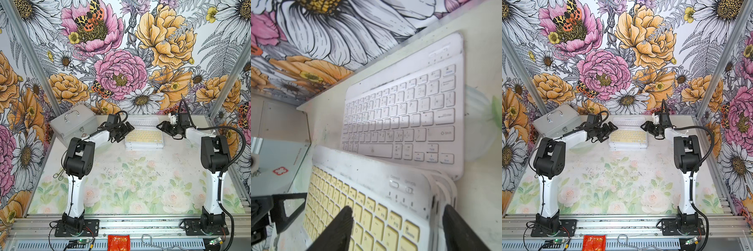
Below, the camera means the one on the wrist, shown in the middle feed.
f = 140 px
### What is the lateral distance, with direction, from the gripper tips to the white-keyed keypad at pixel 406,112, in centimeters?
Right 1.1 centimeters

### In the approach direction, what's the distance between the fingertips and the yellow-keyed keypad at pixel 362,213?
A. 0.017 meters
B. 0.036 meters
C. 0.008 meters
B.

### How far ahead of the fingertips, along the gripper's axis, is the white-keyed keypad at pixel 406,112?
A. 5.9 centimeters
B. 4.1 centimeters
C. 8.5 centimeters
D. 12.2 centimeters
D.

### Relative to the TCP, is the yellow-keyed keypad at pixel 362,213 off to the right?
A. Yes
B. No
B.

